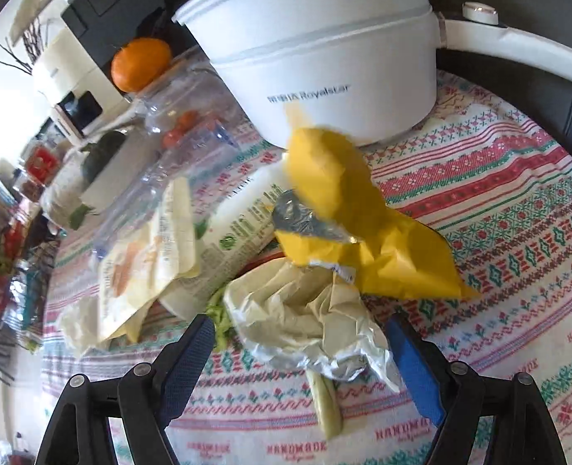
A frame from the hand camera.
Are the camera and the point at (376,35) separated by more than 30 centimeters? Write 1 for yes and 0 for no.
0

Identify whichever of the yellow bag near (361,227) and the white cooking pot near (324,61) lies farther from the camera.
white cooking pot

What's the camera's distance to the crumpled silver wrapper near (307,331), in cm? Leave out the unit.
11.1

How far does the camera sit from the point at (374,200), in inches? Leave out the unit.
3.4

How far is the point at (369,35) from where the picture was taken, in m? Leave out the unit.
0.122

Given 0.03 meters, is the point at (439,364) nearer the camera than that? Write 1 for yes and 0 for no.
0

